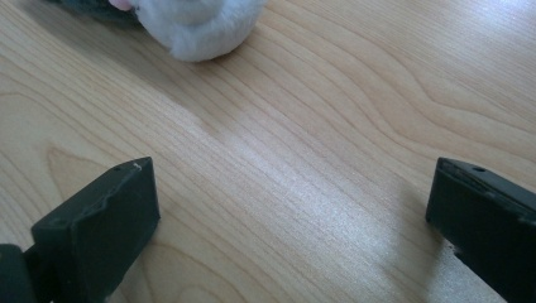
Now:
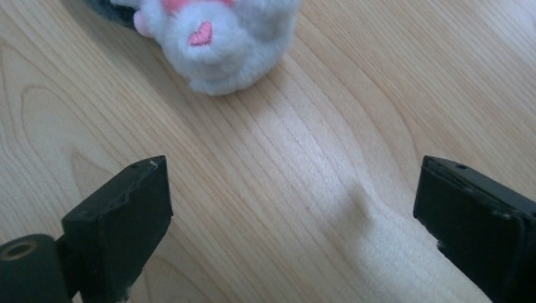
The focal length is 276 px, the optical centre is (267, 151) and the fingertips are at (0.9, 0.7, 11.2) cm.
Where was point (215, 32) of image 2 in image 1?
out of view
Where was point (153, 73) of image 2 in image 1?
[133, 62]
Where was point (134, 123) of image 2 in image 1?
[117, 108]
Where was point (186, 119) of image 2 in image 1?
[172, 95]
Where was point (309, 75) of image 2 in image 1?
[291, 38]
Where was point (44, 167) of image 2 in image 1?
[14, 168]
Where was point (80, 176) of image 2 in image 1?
[57, 171]
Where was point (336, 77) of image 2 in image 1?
[319, 35]
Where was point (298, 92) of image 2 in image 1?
[285, 54]
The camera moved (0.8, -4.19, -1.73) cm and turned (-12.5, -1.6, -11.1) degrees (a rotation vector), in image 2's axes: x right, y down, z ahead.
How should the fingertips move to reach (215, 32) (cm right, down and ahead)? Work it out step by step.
Same point in image 1: out of view, so can't triangulate
Estimated depth ≈ 9.1 cm
Right of the camera = (x - centre x) · depth / focal length = (215 - 267) · 9.1 / 276 = -1.7 cm
Down from the camera = (y - centre y) · depth / focal length = (32 - 151) · 9.1 / 276 = -3.9 cm
Offset = (right, down, depth) - fingertips = (-1.7, -3.9, 9.1) - (0.9, 0.7, 11.2) = (-2.6, -4.6, -2.1) cm
Is that point where the fingertips would close? no
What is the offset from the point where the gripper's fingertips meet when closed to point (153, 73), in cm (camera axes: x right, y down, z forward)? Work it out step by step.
Same point in image 1: (133, 62)
Lens distortion: small
Without the rotation = (133, 62) rotated by (12.5, 1.6, 11.1) degrees = (156, -36)
Shift in y = -36 - 73 = -109 px
Pixels from centre = -36 - 151 = -187 px
Depth = (focal length · move down - pixels from centre · move ahead) / shift = (276 · (-4.19) - (-187) · (-1.73)) / (-109) = (-1156.44 - 323.51) / (-109) = -1479.95 / (-109) = 13.6 cm
Right of the camera = (x - centre x) · depth / focal length = (153 - 267) · 13.6 / 276 = -5.6 cm
Down from the camera = (y - centre y) · depth / focal length = (73 - 151) · 13.6 / 276 = -3.8 cm
Offset = (right, down, depth) - fingertips = (-5.6, -3.8, 13.6) - (0.9, 0.7, 11.2) = (-6.5, -4.5, 2.4) cm
Is that point where the fingertips would close? no
